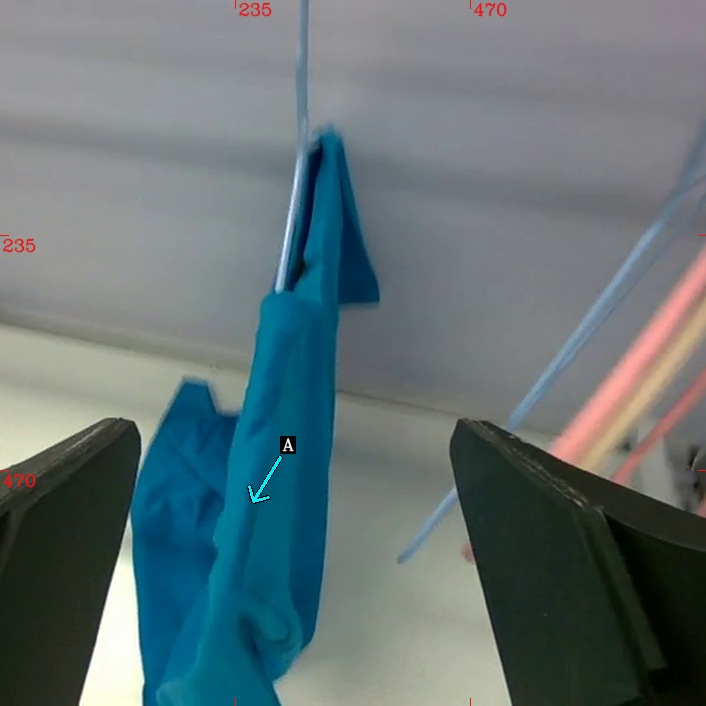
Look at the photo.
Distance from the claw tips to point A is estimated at 6 inches.
